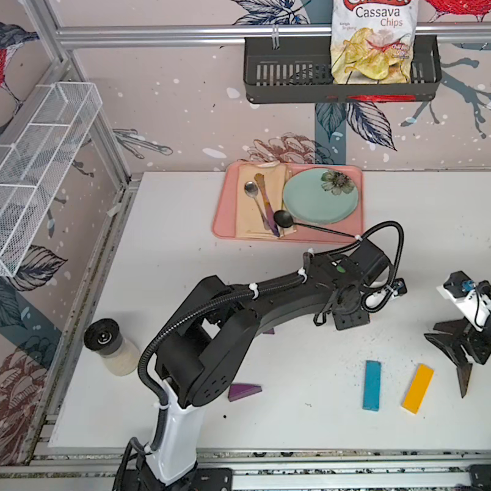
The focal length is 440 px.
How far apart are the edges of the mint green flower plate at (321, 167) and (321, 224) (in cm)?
17.9
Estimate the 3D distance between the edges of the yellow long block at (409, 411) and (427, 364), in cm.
9.6
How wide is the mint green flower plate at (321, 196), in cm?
19.9
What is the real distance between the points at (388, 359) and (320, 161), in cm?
57.4
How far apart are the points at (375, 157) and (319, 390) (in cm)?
64.7
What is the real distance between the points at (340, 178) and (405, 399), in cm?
57.8
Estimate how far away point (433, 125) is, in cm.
116.5
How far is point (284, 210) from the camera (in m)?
1.126
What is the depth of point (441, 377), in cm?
87.3
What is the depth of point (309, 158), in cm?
124.1
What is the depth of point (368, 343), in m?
0.919
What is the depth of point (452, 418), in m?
0.830
